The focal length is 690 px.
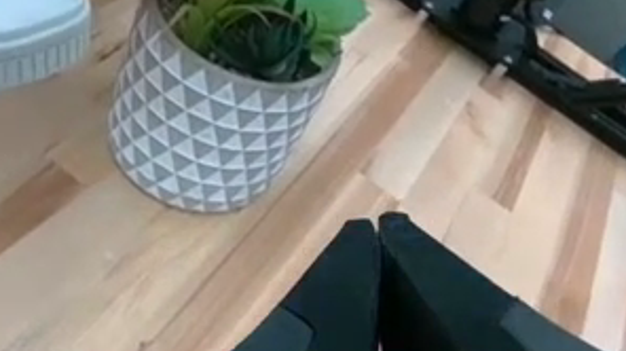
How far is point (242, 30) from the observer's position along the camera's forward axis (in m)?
0.391

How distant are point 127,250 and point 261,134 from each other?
4.39 inches

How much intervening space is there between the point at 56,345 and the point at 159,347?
0.057m

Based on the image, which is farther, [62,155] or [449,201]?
[449,201]

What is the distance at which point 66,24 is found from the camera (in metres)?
0.266

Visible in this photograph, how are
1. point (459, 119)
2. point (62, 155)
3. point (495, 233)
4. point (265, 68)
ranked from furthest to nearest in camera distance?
point (459, 119)
point (495, 233)
point (62, 155)
point (265, 68)

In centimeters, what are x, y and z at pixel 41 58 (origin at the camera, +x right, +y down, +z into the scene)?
(-10.6, -4.6, 26.3)

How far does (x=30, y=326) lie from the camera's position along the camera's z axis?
37.8cm

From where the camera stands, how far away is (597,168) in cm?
73.5

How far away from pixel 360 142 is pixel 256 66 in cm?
22.0

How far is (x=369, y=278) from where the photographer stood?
8.3 cm

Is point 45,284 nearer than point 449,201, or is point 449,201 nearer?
point 45,284

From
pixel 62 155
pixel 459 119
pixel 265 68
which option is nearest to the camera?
pixel 265 68

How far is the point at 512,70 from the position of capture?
0.781 metres

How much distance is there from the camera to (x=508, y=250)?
585 millimetres

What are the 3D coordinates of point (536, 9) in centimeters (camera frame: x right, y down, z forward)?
(27.5, -20.5, 83.1)

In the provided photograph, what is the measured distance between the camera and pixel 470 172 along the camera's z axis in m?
0.636

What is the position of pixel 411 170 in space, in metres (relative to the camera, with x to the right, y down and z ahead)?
(0.086, -0.005, 0.602)

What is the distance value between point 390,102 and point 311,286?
583mm

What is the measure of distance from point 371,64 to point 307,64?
0.939 ft

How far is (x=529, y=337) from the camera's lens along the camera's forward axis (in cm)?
6.8

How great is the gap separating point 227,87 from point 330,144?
0.655 ft

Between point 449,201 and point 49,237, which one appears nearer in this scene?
point 49,237
